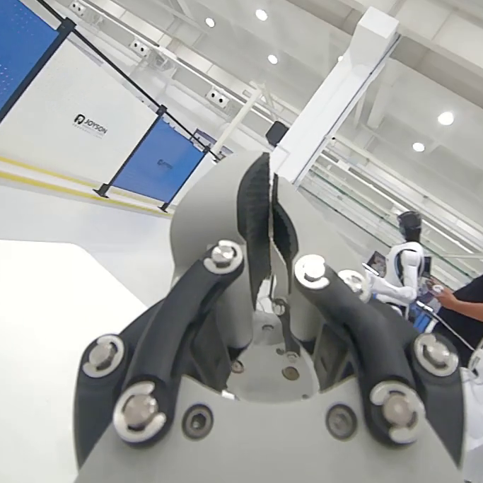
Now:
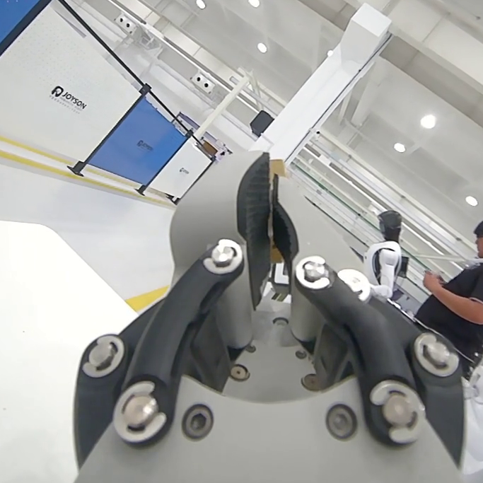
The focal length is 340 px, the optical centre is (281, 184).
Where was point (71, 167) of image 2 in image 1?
[96, 190]
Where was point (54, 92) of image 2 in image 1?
[76, 120]
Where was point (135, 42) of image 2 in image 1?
[150, 65]
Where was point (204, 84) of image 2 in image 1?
[218, 100]
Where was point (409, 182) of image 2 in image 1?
[431, 181]
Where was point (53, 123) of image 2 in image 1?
[77, 149]
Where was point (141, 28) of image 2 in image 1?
[155, 51]
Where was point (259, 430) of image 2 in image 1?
on the gripper
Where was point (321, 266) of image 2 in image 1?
moved
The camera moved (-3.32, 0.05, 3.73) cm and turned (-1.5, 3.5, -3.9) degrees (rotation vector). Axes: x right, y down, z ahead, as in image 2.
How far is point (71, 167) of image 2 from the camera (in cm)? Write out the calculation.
Same point in image 1: (96, 190)
Lens distortion: small
Without the rotation = (96, 190) rotated by (1.5, -3.5, 3.9) degrees = (68, 167)
Shift in x = 68 − 71 = -3 px, too small to triangulate
Depth by eye ≈ 322.3 cm
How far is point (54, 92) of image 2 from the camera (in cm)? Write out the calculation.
Same point in image 1: (76, 120)
Lens distortion: too large to triangulate
Depth by eye ≈ 266.1 cm
